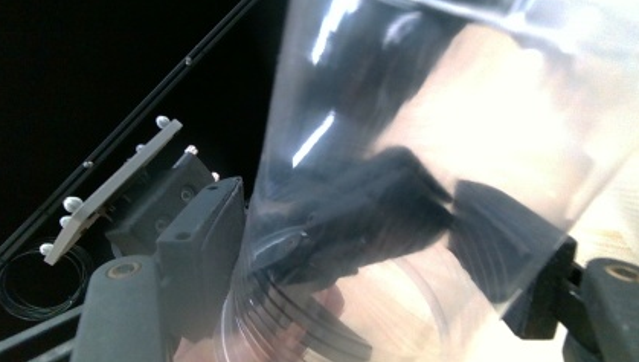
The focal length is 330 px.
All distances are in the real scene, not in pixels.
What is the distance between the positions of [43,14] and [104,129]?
369 millimetres

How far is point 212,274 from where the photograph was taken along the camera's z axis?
0.079 m

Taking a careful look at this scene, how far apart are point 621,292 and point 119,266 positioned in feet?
0.319

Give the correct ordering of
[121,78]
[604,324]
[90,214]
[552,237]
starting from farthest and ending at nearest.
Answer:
[121,78] → [90,214] → [552,237] → [604,324]

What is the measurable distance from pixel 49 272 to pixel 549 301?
1821 mm

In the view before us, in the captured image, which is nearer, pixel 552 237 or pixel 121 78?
pixel 552 237

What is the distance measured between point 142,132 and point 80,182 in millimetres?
284

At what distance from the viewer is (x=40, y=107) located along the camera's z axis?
106.9 centimetres

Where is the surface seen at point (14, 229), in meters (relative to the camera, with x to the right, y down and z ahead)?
(-1.108, 0.177, 1.193)

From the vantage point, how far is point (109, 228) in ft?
0.451

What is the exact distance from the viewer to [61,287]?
4.668 feet

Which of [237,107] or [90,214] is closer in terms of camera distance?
[90,214]

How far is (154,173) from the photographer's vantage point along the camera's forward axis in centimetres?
15.9

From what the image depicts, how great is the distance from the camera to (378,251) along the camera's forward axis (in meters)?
0.078

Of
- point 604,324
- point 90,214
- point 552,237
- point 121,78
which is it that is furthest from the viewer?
point 121,78

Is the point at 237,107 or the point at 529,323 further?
the point at 237,107

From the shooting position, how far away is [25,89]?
1040 millimetres

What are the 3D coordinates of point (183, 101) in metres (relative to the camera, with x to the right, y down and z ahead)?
(-0.470, -0.275, 1.142)

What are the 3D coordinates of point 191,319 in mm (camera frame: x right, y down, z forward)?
(-29, 32, 76)

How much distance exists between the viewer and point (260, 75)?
4.020 ft

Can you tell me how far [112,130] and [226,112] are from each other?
0.397 metres

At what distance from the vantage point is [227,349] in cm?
7.9
